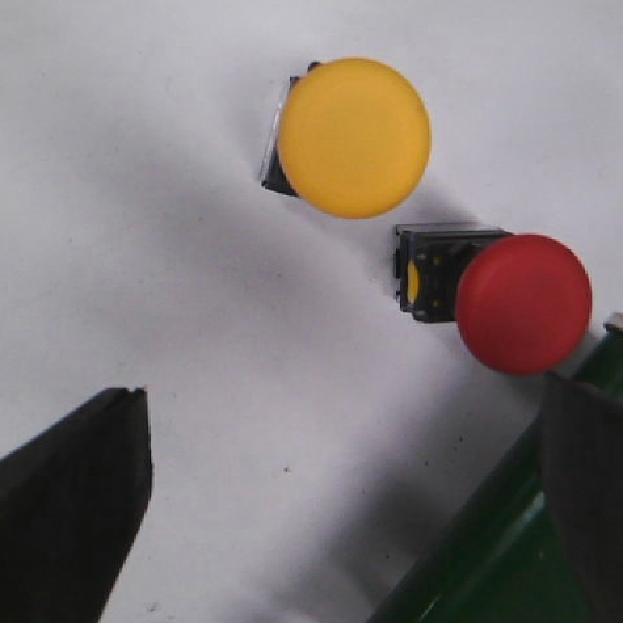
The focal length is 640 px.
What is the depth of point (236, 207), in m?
0.229
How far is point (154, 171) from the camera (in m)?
0.221
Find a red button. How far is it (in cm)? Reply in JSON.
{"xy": [522, 311], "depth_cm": 17.4}
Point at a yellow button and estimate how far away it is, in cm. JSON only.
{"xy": [353, 125], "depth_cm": 15.6}
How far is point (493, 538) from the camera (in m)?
0.193
